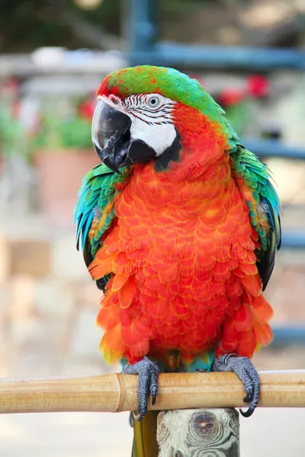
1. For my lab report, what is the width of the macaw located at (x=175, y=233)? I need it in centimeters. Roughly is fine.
Just about 19 cm.
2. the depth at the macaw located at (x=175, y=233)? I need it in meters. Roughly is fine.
The depth is 0.90 m.
